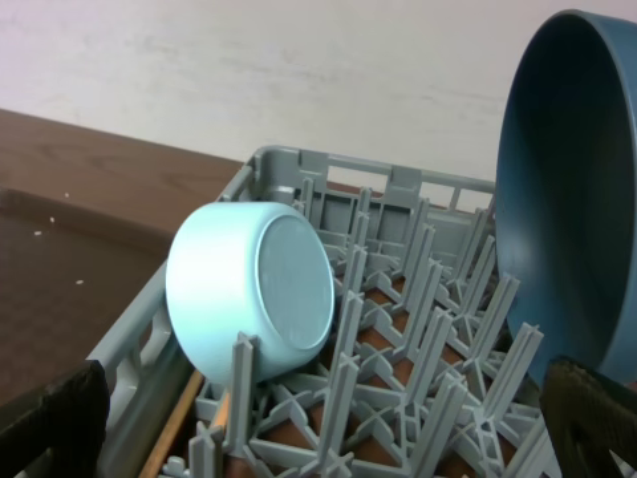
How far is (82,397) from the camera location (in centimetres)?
8.6

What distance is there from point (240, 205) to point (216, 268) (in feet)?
0.16

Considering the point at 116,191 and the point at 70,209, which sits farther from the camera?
the point at 116,191

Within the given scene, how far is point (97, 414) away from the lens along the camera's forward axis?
0.299ft

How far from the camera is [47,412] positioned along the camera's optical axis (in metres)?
0.07

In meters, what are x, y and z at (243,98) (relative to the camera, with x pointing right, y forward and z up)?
(-0.106, 0.610, 0.198)

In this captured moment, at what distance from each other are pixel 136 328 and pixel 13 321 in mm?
184

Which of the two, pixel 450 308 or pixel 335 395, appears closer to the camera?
pixel 335 395

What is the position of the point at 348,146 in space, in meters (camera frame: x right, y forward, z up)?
(0.042, 0.603, 0.129)

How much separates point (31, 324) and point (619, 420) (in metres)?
0.36

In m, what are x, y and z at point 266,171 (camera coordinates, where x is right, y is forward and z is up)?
(-0.052, 0.432, 0.067)

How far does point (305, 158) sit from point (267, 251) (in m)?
0.23

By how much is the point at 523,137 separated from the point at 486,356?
0.540ft

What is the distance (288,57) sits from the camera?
0.57 m

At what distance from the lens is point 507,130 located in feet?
1.02

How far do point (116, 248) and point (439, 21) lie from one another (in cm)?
44.2

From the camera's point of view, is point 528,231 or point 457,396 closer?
point 457,396

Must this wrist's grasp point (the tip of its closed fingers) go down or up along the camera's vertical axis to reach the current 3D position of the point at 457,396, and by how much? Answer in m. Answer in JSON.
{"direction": "down", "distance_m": 0.048}

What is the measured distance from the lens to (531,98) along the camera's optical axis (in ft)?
0.93

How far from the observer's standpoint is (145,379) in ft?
0.67

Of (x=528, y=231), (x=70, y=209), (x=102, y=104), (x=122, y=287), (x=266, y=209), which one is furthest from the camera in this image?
(x=102, y=104)

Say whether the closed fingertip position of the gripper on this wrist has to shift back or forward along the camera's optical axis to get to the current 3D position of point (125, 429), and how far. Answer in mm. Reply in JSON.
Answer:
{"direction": "forward", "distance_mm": 101}

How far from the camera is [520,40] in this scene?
49.5 centimetres

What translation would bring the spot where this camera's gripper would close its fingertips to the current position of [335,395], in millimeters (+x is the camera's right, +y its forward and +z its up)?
(8, 130, -47)

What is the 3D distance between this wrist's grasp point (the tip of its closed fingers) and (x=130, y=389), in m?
0.13

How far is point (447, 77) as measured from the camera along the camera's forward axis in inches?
20.95

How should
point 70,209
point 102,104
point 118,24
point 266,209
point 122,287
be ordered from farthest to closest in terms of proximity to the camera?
point 102,104, point 118,24, point 70,209, point 122,287, point 266,209
